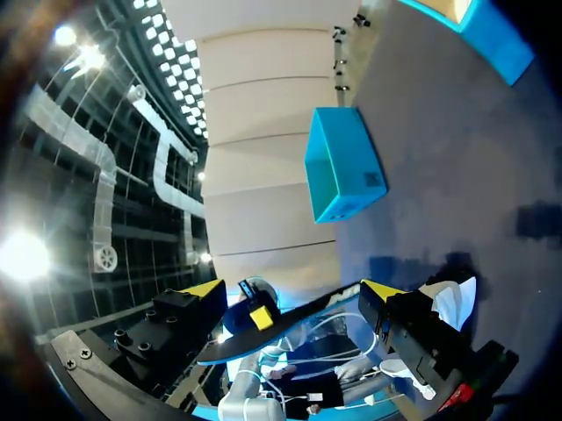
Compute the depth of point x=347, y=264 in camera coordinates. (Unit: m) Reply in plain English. In this image, the depth of point x=347, y=264 is roughly 0.84m.
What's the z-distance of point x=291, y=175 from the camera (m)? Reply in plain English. Measured from the camera, point x=291, y=175 is 1.97m away.
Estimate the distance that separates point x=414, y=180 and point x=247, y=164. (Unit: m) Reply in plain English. The straight-line distance between point x=414, y=180 and point x=247, y=164 is 1.93m.
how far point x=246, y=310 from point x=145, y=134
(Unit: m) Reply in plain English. The real-world distance between point x=246, y=310 and point x=145, y=134 is approximately 5.57m.
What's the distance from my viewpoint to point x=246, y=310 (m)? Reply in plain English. Point x=246, y=310 lies at roughly 0.31m from the camera.
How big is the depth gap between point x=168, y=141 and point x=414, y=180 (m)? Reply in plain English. Taking point x=414, y=180 as the reference, point x=168, y=141 is farther away by 4.02m.
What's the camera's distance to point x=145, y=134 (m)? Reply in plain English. Point x=145, y=134 is at a depth of 3.45m.
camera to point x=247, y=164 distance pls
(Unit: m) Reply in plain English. The distance between the lens and point x=247, y=164 is 2.02m.
